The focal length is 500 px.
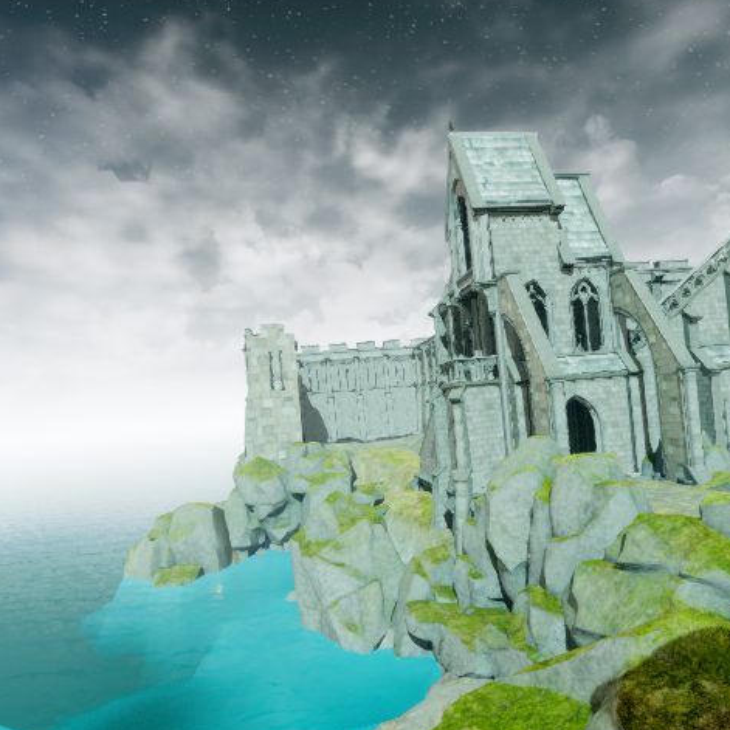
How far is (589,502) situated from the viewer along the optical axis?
1727 centimetres

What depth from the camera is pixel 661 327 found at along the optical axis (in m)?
25.4

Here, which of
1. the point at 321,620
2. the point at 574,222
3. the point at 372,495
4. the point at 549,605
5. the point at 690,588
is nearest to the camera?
the point at 690,588

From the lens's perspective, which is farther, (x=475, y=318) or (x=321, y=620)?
(x=475, y=318)

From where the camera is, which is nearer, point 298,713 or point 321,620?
point 298,713

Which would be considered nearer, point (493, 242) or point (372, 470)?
point (493, 242)

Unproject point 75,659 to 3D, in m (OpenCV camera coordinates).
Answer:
(-24.00, 24.52, 39.56)

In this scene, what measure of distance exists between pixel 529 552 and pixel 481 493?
7453 millimetres

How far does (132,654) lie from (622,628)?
119ft

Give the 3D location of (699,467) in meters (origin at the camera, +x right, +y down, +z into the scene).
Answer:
(16.17, 5.01, 23.47)

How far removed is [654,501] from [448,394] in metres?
12.1

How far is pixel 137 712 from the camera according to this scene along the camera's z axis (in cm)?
2590

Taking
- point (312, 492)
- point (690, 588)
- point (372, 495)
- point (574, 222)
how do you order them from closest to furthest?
1. point (690, 588)
2. point (574, 222)
3. point (372, 495)
4. point (312, 492)

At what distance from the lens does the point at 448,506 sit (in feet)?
90.7

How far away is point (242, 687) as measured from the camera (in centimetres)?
2579

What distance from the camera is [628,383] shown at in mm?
27834

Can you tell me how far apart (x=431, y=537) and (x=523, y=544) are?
9357 millimetres

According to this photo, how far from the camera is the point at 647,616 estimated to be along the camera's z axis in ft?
43.3

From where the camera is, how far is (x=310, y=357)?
206ft

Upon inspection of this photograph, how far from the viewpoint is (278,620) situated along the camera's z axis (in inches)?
1222

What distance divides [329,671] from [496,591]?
9.95 meters

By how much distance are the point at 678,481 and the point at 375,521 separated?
630 inches

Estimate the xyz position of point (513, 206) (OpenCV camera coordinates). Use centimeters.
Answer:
(838, -874, 2853)
